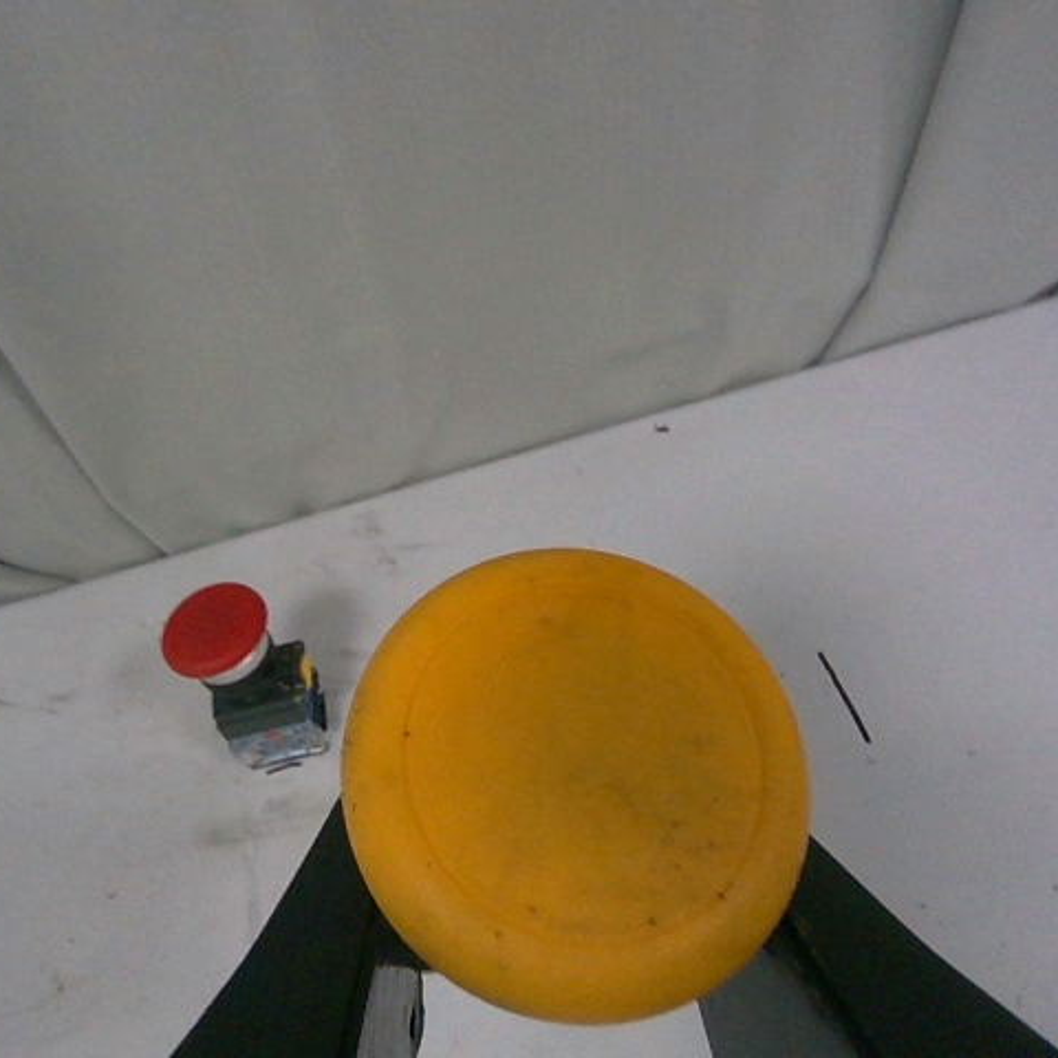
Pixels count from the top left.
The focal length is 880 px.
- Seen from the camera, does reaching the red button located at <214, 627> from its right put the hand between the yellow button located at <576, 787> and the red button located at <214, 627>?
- yes
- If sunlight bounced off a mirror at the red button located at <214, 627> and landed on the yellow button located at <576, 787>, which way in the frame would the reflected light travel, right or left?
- right
